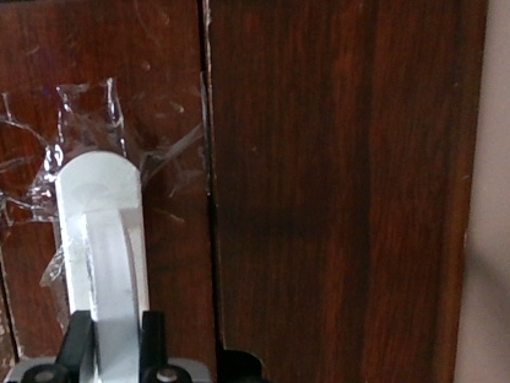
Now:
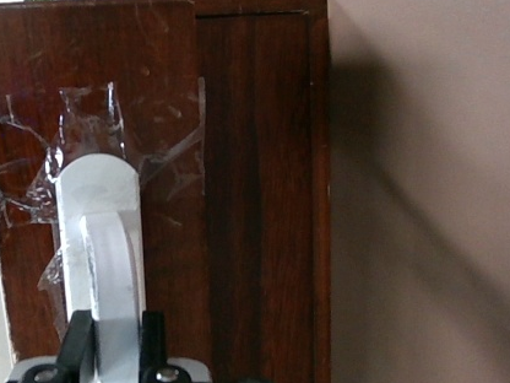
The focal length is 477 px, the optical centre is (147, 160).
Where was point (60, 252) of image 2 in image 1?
moved
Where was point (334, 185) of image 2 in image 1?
[474, 234]
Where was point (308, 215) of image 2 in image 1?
[432, 276]
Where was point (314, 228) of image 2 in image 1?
[439, 294]
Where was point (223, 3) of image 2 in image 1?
out of view
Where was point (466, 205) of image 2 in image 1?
out of view
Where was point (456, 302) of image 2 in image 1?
out of view
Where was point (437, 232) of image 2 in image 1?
out of view
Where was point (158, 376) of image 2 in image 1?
on the gripper
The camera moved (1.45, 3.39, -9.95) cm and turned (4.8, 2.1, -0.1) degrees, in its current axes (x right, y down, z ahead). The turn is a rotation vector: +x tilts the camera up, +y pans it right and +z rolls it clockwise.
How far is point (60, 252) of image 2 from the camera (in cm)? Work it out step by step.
Same point in image 1: it moved, so can't triangulate
Estimated depth ≈ 18.2 cm
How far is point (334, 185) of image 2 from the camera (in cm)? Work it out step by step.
Same point in image 1: (474, 234)
Lens distortion: small
Corrected for the turn = (474, 234) rotated by (-4.8, -2.1, 0.1) degrees = (454, 274)
Shift in x = 454 - 334 = 120 px
Pixels from centre = 454 - 147 = 307 px
Depth = (focal length · move right - pixels from centre · move ahead) / shift = (477 · 1.45 - 307 · (-9.95)) / 120 = (691.65 - (-3054.65)) / 120 = 3746.3 / 120 = 31.2 cm
